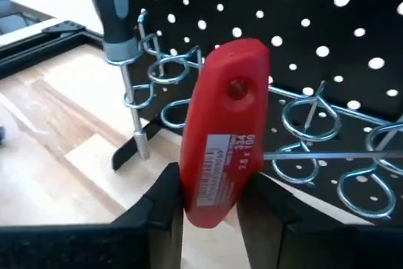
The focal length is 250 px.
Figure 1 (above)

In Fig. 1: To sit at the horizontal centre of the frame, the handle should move right.
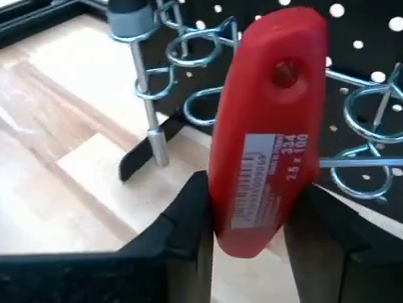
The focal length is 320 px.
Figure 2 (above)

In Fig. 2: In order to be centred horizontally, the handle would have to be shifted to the right.
